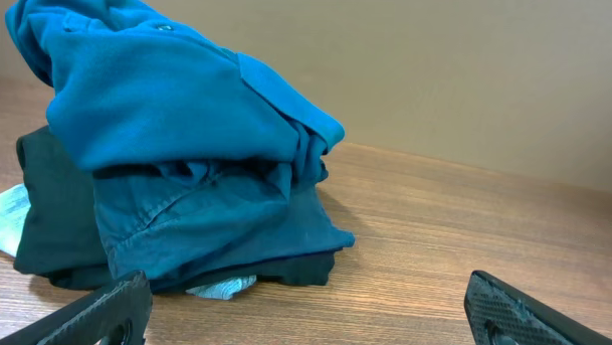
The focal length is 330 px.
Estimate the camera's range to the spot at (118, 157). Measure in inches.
Approximately 8.0 inches.
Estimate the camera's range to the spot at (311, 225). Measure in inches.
Approximately 11.8 inches.
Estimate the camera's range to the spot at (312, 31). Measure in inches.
Approximately 20.9 inches.
